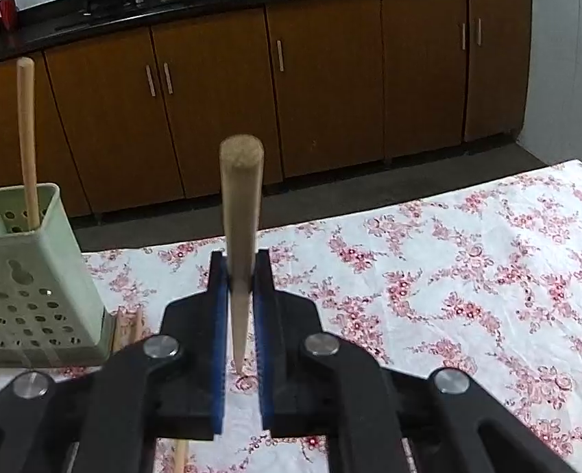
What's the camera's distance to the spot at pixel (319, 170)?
164.9 centimeters
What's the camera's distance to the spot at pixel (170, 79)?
129.5 centimeters
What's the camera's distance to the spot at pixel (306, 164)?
161.9 centimeters
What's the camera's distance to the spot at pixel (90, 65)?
119.4 centimeters
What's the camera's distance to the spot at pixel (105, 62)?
120.2 centimeters
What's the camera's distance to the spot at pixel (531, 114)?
167.4 centimeters
